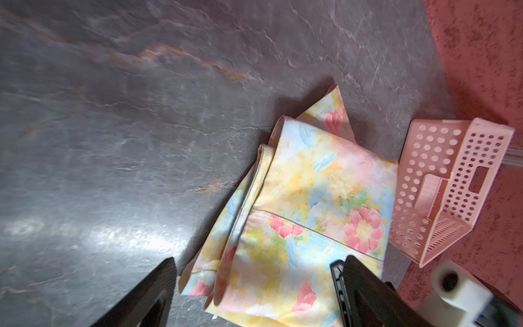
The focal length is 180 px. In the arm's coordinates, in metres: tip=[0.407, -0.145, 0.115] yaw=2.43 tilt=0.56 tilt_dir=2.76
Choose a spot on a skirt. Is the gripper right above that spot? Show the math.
Skirt: at (311, 197)
Where the gripper would land: (206, 189)
Gap right in the image ≈ 0.100 m
Gap up in the image ≈ -0.017 m
Image right, in the arm's axes = (cos(yaw), sin(yaw)) = (cos(2.43), sin(2.43)) = (-0.757, 0.653)
Image up, in the arm's axes = (-sin(yaw), cos(yaw)) = (-0.653, -0.757)
Move = gap right · image right + gap up · image up = 0.100 · (-0.757, 0.653) + (-0.017) · (-0.653, -0.757) = (-0.065, 0.078) m
Target = tip + move = (0.407, -0.145) + (-0.065, 0.078) = (0.342, -0.067) m
Distance to move = √((-0.065)² + 0.078²) = 0.102 m
Lined up (within 0.02 m)? 0.102 ≥ 0.02, so no
